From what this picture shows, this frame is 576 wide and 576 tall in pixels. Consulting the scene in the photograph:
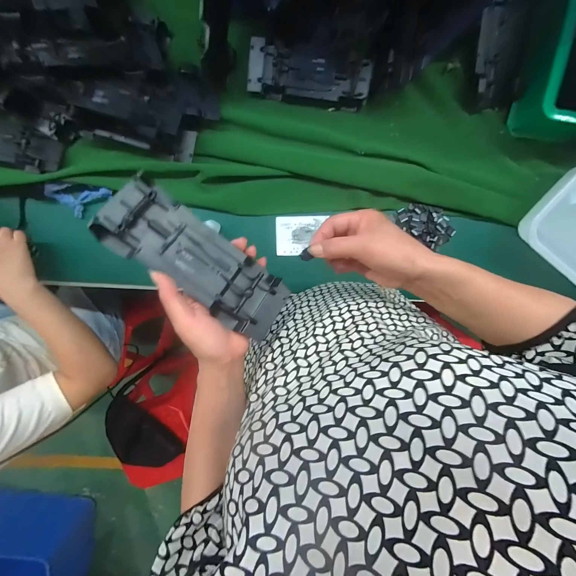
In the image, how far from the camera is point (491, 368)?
177 millimetres

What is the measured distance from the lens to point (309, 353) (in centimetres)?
25.9

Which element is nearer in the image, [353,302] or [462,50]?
[353,302]

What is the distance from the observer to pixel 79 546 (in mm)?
1355

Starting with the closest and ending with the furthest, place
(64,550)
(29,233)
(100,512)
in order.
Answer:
(29,233) < (64,550) < (100,512)

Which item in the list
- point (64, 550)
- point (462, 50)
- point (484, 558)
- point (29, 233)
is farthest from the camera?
point (64, 550)

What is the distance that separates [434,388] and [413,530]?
0.251 ft

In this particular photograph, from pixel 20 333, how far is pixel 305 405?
75.6 cm

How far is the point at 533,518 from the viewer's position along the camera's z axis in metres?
0.123

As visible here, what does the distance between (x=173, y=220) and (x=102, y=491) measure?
6.412ft

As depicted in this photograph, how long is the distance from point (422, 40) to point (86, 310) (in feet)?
2.886

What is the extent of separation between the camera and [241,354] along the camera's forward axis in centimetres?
29.4

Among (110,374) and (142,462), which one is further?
(142,462)

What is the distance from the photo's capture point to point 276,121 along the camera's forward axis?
44.3 centimetres

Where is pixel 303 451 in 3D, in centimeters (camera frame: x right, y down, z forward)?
(1.0, 11.1, 17.5)

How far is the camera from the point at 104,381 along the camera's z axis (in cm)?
48.7

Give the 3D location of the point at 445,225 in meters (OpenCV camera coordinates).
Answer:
(0.284, -0.112, 0.467)

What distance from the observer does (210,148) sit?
44.8cm

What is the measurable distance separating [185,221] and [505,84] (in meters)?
0.551

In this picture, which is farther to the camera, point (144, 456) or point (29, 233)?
point (144, 456)

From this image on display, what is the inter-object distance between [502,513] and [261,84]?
556mm

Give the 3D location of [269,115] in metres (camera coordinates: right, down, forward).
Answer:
(-0.032, -0.294, 0.441)

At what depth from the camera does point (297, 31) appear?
1.323 ft
